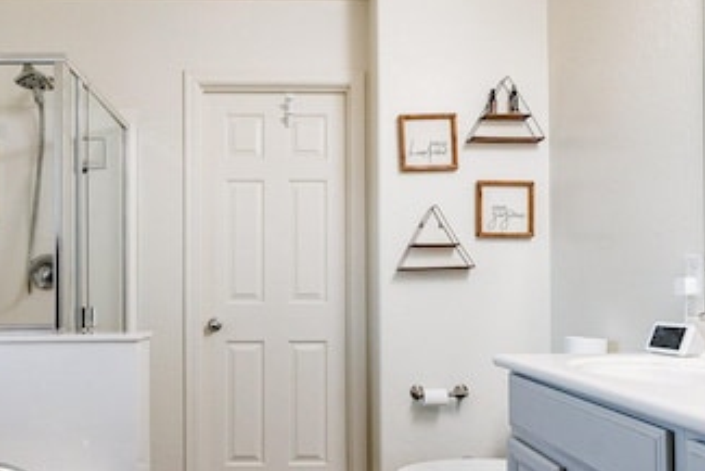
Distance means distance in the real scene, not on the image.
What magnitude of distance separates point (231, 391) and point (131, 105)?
140cm

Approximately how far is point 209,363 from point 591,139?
182cm

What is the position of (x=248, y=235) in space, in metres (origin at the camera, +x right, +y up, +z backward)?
(-0.50, -0.01, -2.75)

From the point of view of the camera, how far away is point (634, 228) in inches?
79.1

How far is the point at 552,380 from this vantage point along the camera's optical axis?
4.46 ft

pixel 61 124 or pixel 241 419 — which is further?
pixel 241 419

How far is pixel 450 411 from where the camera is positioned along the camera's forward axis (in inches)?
98.3

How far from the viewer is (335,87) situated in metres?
2.82

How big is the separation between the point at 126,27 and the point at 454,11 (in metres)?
1.45

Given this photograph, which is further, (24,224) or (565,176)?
(565,176)

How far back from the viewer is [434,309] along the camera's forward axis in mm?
2523

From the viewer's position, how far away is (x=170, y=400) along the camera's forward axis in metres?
2.58

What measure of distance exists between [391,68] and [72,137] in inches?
51.9

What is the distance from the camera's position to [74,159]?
1.97m

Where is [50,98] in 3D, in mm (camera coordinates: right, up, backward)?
(-1017, 456, -1933)

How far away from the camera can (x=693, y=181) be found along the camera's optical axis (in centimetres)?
175

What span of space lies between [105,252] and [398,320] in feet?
4.01

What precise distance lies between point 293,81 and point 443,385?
150 centimetres

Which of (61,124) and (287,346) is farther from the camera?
(287,346)

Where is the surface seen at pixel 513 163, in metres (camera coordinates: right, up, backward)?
(0.66, 0.29, -2.62)

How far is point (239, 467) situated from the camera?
2651 millimetres
